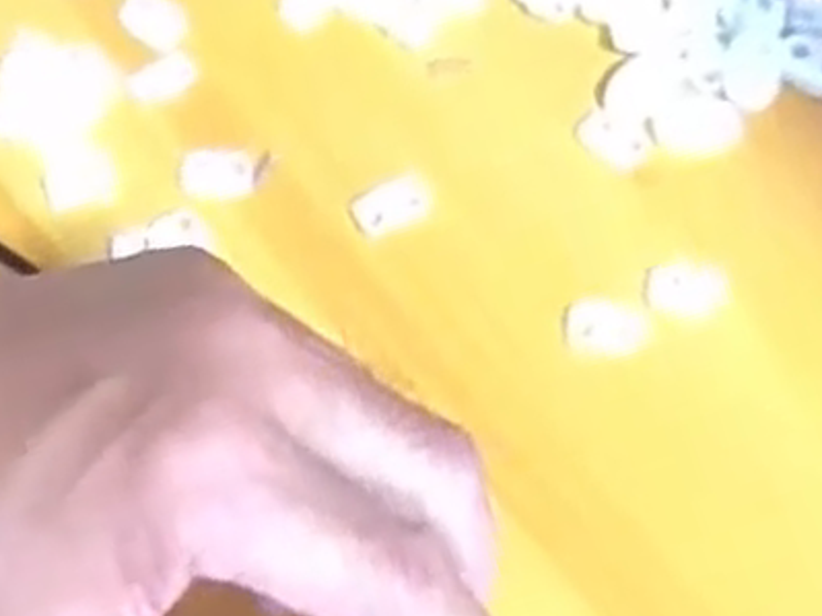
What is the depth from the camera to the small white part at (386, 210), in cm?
39.9
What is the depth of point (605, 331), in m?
0.383
